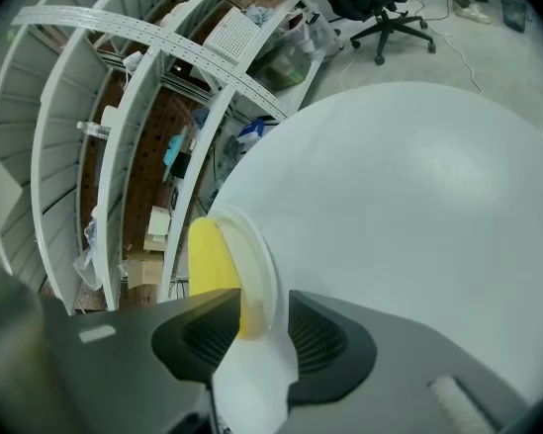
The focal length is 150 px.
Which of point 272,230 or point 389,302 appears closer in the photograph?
point 389,302

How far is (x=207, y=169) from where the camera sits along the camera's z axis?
4.074 ft

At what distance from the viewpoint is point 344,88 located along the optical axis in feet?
2.59

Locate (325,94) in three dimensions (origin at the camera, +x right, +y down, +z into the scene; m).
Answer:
(0.406, -0.899, 0.888)

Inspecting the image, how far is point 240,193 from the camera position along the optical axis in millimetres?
181

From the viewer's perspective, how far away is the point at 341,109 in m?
0.10

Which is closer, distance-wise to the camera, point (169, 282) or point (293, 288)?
point (293, 288)

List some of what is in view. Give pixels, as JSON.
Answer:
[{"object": "plate", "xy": [259, 264]}, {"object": "bare worktop", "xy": [422, 216]}, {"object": "corn cob", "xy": [208, 258]}]

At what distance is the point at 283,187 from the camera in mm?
133

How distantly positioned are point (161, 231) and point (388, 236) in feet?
3.41

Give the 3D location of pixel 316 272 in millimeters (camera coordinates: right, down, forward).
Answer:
(31, 38, 99)

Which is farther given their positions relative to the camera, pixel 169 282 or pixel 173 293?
pixel 173 293

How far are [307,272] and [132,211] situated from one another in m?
1.55

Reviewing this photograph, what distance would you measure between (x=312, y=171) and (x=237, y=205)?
10.1 cm

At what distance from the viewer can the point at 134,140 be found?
0.77 m

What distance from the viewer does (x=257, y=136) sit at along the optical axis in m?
1.00

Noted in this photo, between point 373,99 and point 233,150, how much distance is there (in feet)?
3.94

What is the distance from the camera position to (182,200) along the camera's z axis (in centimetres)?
74.5
